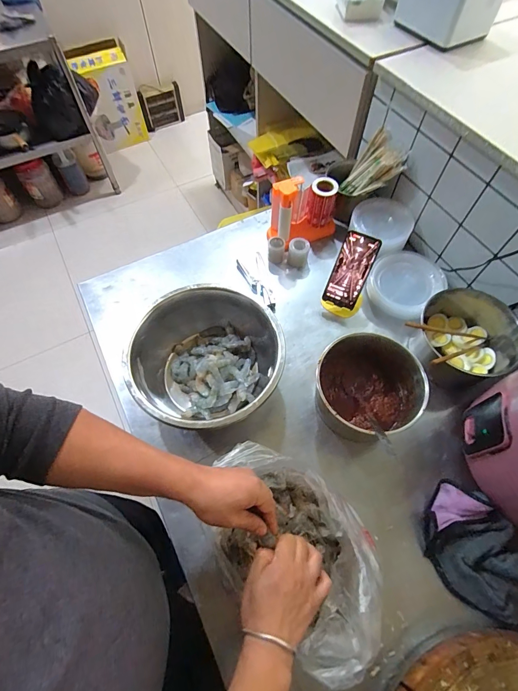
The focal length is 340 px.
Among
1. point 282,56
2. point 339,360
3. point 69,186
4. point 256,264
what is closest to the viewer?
point 339,360

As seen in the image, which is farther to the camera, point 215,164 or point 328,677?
point 215,164

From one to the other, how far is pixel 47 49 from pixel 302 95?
108.1 centimetres

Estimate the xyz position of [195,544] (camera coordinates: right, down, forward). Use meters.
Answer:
(-0.108, 0.341, 0.584)

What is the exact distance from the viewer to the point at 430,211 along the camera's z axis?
0.80 m

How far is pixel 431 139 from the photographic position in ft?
2.35

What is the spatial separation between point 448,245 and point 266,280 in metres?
0.43

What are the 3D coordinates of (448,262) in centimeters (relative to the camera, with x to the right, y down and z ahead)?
(43.9, -19.3, 79.2)

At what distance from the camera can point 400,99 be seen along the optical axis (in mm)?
749

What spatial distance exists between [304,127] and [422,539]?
1.52m

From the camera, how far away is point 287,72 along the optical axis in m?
1.25

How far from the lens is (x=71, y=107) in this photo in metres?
1.61

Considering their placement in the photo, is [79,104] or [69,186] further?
[69,186]

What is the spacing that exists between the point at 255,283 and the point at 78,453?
1.807 ft

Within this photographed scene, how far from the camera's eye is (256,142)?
1396 millimetres

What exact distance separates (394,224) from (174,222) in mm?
1547

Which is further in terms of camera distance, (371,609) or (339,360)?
(339,360)

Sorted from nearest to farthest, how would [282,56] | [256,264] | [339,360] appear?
[339,360]
[256,264]
[282,56]

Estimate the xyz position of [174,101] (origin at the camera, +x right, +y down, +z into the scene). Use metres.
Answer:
(-0.554, -1.597, 2.241)

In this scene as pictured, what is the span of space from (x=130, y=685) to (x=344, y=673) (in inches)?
9.97

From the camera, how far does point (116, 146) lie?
2241 millimetres

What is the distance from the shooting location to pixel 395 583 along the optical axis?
1.853 feet

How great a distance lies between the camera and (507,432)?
20.37 inches
